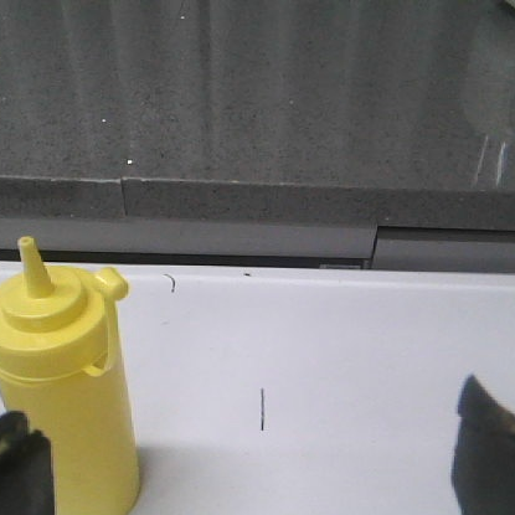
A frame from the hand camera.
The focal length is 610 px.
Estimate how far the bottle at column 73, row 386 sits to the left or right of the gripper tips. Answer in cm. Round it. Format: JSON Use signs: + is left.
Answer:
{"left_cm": 8}
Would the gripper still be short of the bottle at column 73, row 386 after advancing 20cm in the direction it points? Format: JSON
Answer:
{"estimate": false}
